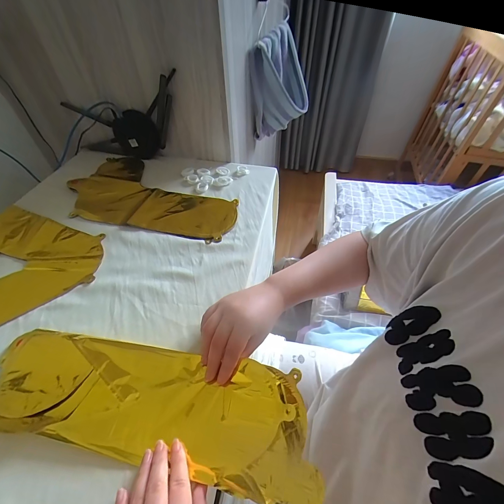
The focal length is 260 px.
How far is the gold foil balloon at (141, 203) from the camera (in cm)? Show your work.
Endpoints: (66, 182), (237, 213)
Actual size ≈ 38.8 cm
Size in pixels = √((237 − 66)² + (213 − 182)²) = 174 px
Depth = focal length × actual size / size in pixels = 260 × 38.8 / 174 = 58.0 cm
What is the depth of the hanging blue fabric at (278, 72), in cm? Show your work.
Endpoints: (274, 28), (283, 130)
Actual size ≈ 32.1 cm
Size in pixels = √((283 − 274)² + (130 − 28)²) = 102 px
Depth = focal length × actual size / size in pixels = 260 × 32.1 / 102 = 81.8 cm
